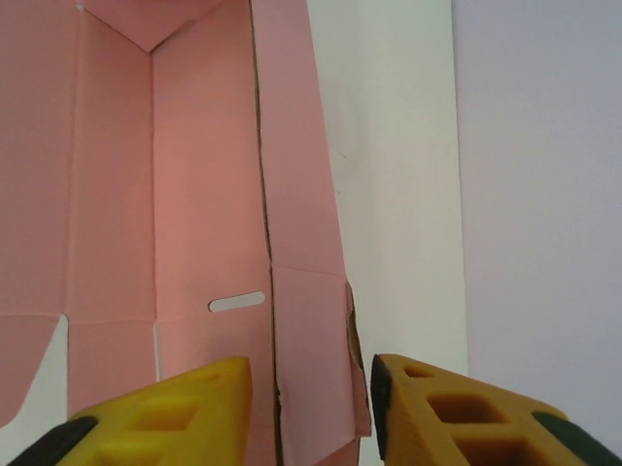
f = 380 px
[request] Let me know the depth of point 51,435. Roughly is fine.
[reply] Maybe 0.06 m.
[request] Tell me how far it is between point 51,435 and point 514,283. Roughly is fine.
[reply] Best guess: 0.55 m.
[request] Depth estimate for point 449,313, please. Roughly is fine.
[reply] Its depth is about 0.54 m.
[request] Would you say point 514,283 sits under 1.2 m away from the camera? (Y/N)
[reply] Y
